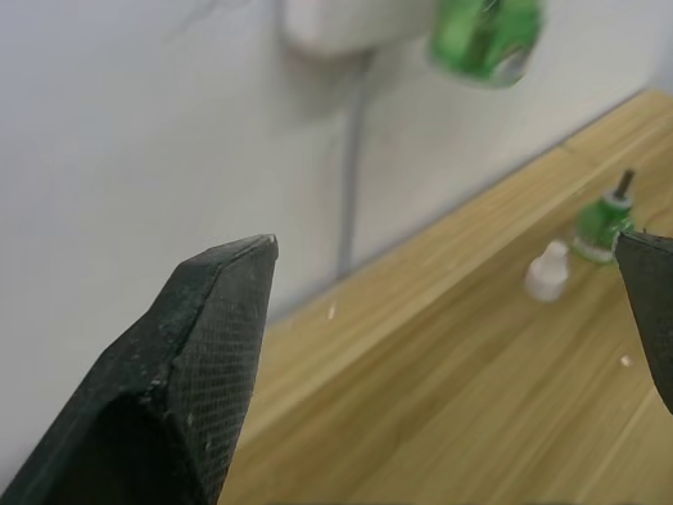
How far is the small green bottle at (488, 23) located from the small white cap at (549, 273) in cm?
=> 21.2 cm
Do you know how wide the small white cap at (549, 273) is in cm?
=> 2.6 cm
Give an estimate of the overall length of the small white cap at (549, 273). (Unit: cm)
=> 4.4 cm
